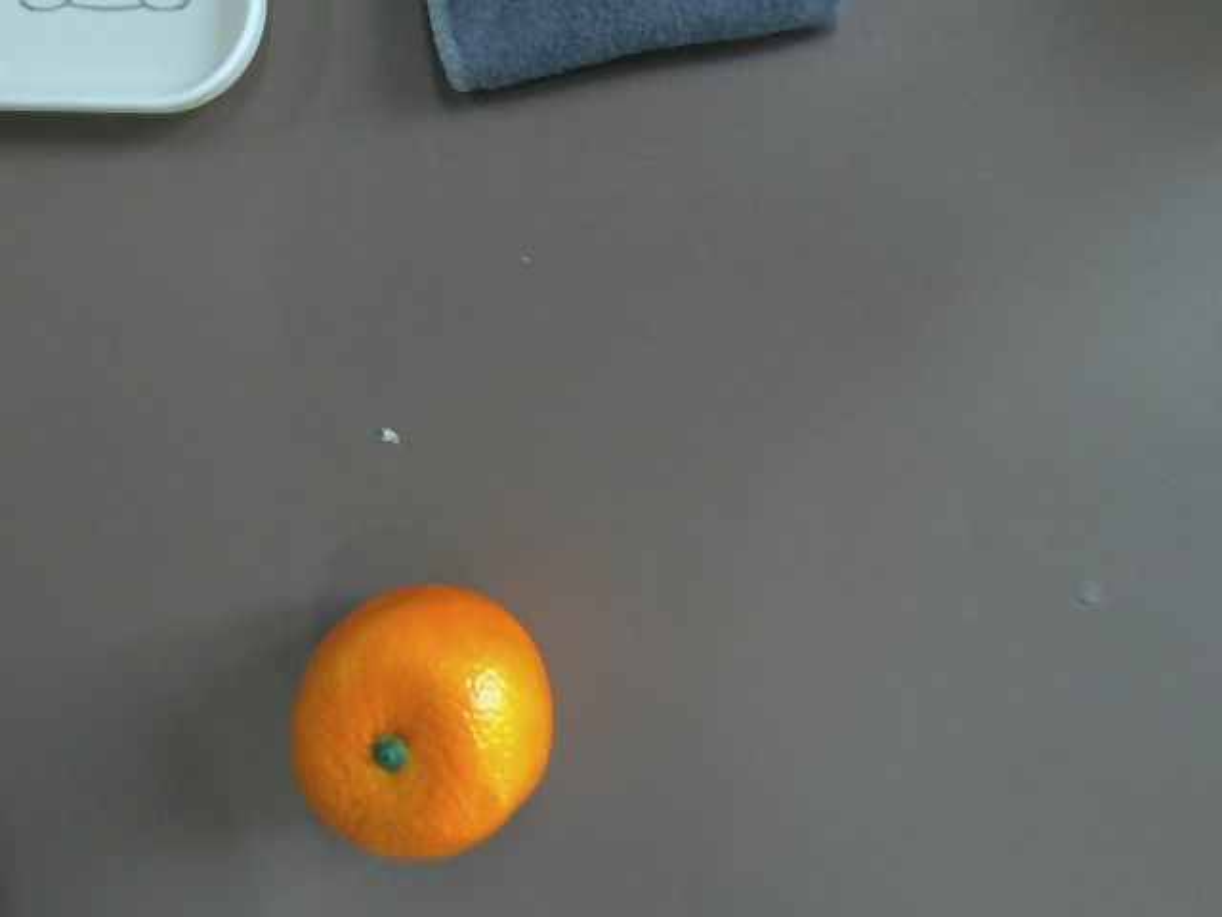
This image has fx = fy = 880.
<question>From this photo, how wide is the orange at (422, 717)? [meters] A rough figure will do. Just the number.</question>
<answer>0.07</answer>
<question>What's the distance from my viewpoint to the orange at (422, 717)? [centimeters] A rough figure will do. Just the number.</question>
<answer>22</answer>
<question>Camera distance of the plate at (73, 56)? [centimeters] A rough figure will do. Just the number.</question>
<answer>29</answer>
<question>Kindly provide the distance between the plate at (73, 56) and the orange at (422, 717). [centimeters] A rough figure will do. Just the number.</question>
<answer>25</answer>
